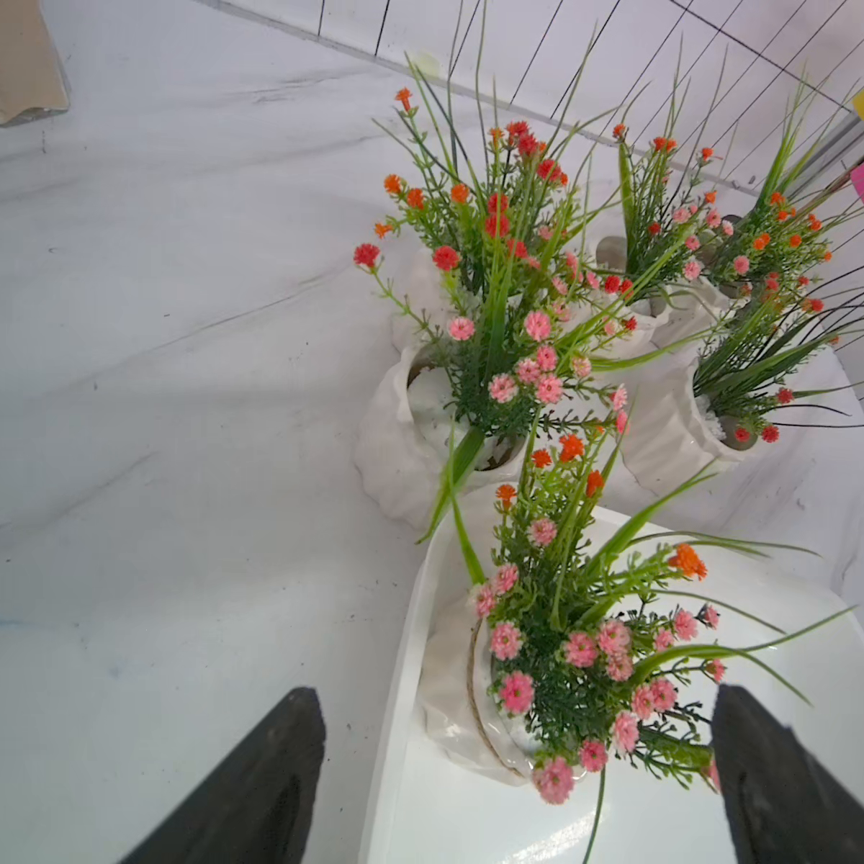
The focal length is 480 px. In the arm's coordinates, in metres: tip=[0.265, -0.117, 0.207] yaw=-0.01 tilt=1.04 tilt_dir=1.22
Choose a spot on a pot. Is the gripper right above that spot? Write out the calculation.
Pot: pixel (399, 445)
Going straight down, the gripper lands at: (318, 703)
Offset right in the image ≈ 0.009 m
Offset up in the image ≈ 0.107 m
Image right, in the arm's axes = (cos(yaw), sin(yaw)) = (cos(-0.01), sin(-0.01)) = (1.000, -0.010)
Image up, in the arm's axes = (-sin(yaw), cos(yaw)) = (0.010, 1.000)
Move = offset right × image right + offset up × image up = 0.009 × (1.000, -0.010) + 0.107 × (0.010, 1.000) = (0.010, 0.107) m
New position = tip + move = (0.265, -0.117) + (0.010, 0.107) = (0.275, -0.010) m
Distance to move = √(0.010² + 0.107²) = 0.107 m
Lined up (within 0.02 m)? 0.107 ≥ 0.02, so no
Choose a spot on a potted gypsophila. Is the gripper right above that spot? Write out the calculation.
Potted gypsophila: pixel (553, 682)
Going straight down, the gripper lands at: (318, 703)
Offset right in the image ≈ 0.055 m
Offset up in the image ≈ 0.007 m
Image right, in the arm's axes = (cos(yaw), sin(yaw)) = (cos(-0.01), sin(-0.01)) = (1.000, -0.010)
Image up, in the arm's axes = (-sin(yaw), cos(yaw)) = (0.010, 1.000)
Move = offset right × image right + offset up × image up = 0.055 × (1.000, -0.010) + 0.007 × (0.010, 1.000) = (0.055, 0.006) m
New position = tip + move = (0.265, -0.117) + (0.055, 0.006) = (0.320, -0.111) m
Distance to move = √(0.055² + 0.006²) = 0.055 m
Lined up (within 0.02 m)? 0.055 ≥ 0.02, so no
